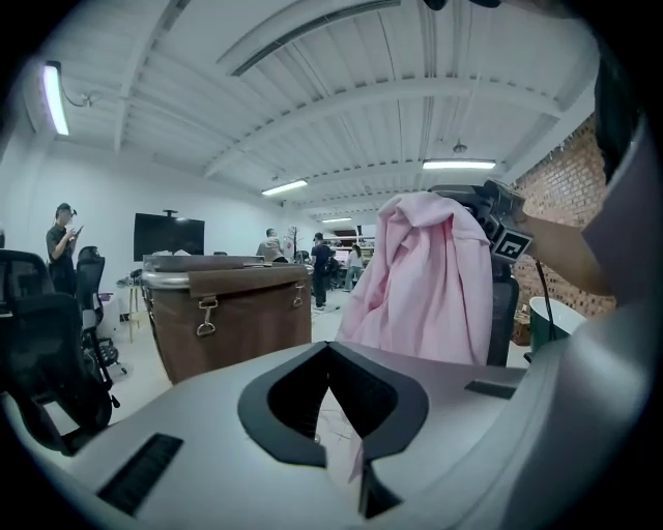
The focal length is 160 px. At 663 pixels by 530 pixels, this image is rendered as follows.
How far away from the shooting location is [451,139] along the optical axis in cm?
166.0

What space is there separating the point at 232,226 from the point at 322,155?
8.403 ft

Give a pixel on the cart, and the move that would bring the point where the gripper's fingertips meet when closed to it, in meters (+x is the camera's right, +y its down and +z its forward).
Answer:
[230, 320], offset (-0.188, 0.053, 0.136)

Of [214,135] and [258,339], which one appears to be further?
[214,135]

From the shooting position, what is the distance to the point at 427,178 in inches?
120.00

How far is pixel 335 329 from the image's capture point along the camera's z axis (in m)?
2.247

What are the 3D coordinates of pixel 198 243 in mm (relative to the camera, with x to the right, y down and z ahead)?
(-2351, -320, 2307)

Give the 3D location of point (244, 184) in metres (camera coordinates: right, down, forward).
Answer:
(-2.166, -1.965, 3.472)

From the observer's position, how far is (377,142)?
6.879ft

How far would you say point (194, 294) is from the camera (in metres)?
0.186

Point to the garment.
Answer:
[427, 283]

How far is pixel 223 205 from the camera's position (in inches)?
119.96

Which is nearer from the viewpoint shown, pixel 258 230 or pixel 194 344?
pixel 194 344

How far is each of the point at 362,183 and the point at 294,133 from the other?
219.1cm

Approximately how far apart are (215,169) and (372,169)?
120.43 inches

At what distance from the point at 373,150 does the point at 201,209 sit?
351.1 centimetres

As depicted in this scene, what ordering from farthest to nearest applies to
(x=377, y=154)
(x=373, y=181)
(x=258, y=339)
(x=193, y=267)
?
(x=373, y=181) > (x=377, y=154) > (x=193, y=267) > (x=258, y=339)

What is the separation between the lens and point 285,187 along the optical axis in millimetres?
2975

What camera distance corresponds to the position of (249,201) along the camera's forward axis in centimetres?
369.0
